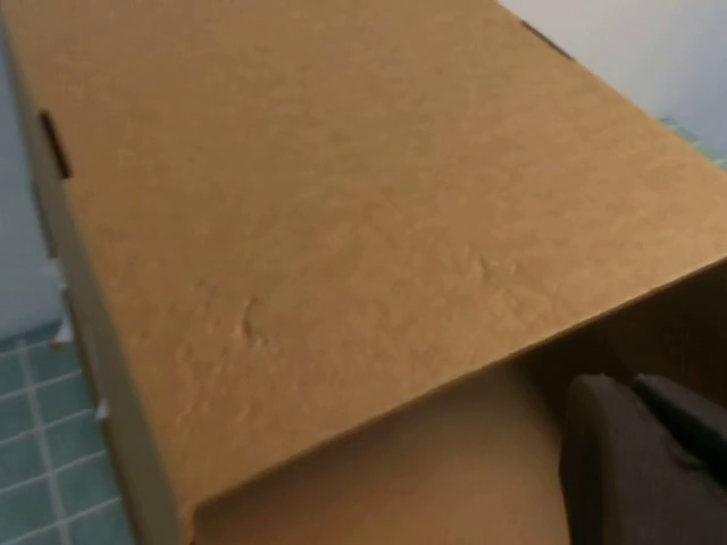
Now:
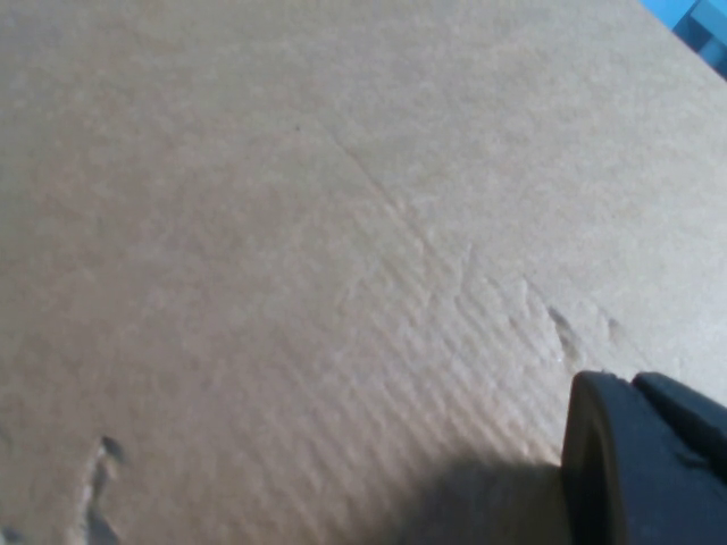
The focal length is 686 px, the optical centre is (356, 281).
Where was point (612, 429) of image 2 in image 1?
on the gripper
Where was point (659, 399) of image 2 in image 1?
on the gripper
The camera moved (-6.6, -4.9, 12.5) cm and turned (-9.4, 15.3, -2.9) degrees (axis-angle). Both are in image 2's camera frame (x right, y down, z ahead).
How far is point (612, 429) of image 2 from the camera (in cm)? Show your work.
Match in image 1: it moves with the camera, so can't triangulate
Depth by eye: about 9.3 cm
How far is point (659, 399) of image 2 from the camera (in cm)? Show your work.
Match in image 1: it moves with the camera, so can't triangulate
Depth by eye: about 10.1 cm
